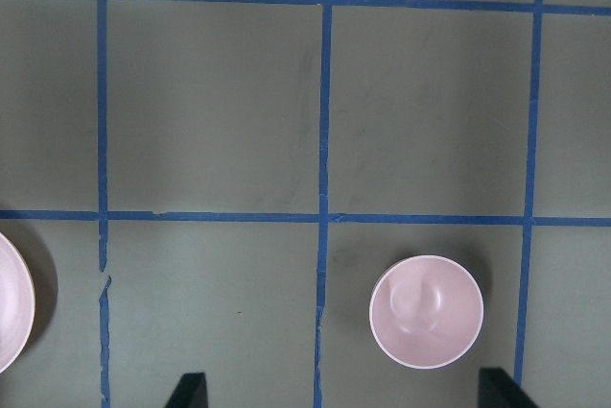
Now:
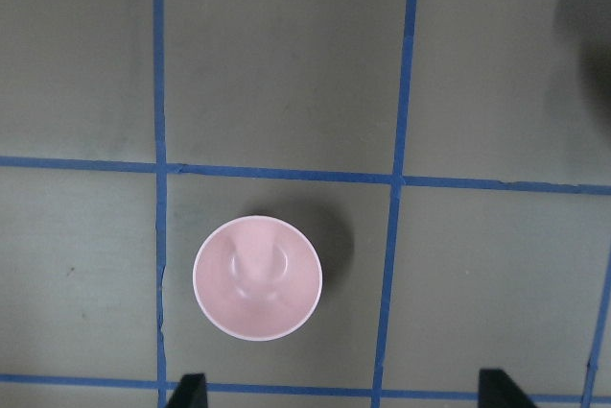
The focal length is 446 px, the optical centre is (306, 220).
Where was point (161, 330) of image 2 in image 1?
[318, 368]
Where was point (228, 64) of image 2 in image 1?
[383, 128]
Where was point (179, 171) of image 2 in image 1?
[340, 220]
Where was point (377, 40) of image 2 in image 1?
[508, 104]
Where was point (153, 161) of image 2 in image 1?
[317, 212]
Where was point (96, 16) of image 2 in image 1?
[272, 92]
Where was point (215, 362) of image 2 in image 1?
[367, 395]
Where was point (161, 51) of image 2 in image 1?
[327, 118]
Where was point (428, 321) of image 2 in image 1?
[560, 347]
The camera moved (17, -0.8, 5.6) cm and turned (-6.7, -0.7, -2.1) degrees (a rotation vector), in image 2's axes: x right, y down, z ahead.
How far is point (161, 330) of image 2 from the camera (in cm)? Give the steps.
Same point in image 1: (318, 368)
Lens distortion: small
With the camera's turn undone = (318, 368) rotated by (6.7, 0.7, 2.1) degrees = (319, 312)
Shift in x = 319 - 161 = 158 px
Pixels from centre = 319 - 306 = 13 px
Depth = (focal length * move right - pixels from centre * move ahead) / shift = (446 * 17 - 13 * 5.6) / 158 = (7582 - 72.8) / 158 = 7509.2 / 158 = 47.5 cm
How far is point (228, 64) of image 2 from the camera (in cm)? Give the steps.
Same point in image 1: (383, 128)
Lens distortion: small
With the camera's turn undone = (383, 128) rotated by (6.7, 0.7, 2.1) degrees = (396, 75)
Shift in x = 396 - 228 = 168 px
Pixels from centre = 396 - 306 = 90 px
Depth = (focal length * move right - pixels from centre * move ahead) / shift = (446 * 17 - 90 * 5.6) / 168 = (7582 - 504) / 168 = 7078 / 168 = 42.1 cm
